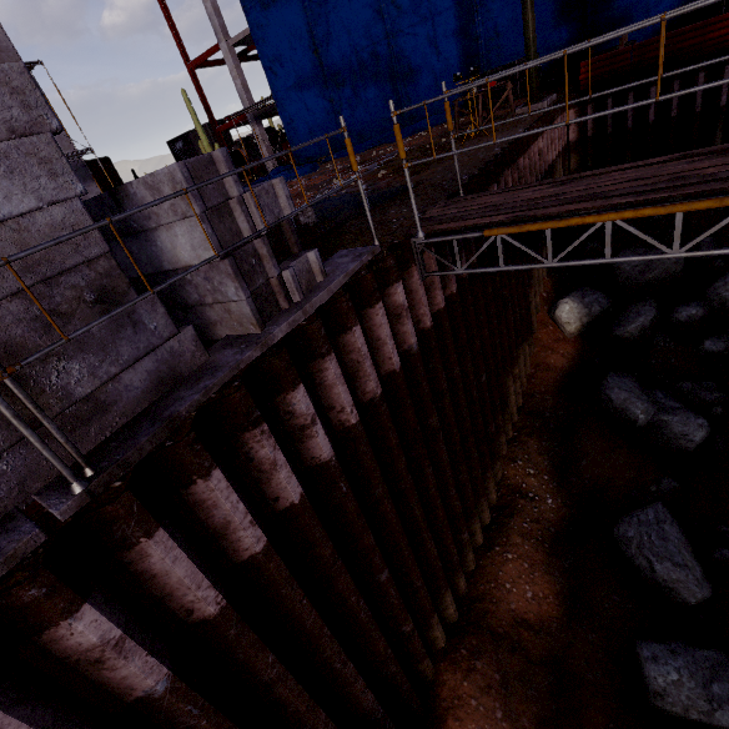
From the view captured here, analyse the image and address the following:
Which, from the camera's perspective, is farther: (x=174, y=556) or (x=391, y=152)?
(x=391, y=152)

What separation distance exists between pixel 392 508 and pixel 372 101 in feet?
72.3

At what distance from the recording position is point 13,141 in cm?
229

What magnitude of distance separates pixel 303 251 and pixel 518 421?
7.36 m

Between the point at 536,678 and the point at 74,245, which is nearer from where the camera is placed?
the point at 74,245

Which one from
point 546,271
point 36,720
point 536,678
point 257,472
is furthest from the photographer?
point 546,271

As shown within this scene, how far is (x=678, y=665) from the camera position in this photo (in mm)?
5661

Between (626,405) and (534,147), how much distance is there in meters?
6.27

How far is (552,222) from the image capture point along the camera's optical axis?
3.99 m

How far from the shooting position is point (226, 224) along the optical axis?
11.3 feet

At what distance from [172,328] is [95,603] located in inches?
75.0

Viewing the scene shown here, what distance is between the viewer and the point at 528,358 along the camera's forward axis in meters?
10.3

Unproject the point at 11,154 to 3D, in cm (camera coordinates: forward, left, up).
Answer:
(229, 209, 125)

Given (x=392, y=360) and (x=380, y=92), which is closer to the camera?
(x=392, y=360)

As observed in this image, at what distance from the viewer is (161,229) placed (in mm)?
3345

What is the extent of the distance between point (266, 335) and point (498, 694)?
21.7 ft

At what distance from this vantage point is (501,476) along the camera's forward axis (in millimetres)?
8837

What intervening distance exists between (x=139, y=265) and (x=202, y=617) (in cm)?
308

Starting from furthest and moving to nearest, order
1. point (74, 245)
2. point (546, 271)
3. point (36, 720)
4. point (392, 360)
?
point (546, 271), point (392, 360), point (74, 245), point (36, 720)

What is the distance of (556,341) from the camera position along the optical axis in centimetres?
1073

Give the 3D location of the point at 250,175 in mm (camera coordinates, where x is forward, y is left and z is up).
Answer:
(25191, 7320, 12092)

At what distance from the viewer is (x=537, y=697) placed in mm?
6274

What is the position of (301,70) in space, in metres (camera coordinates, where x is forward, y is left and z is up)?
(21.47, 3.45, 15.98)
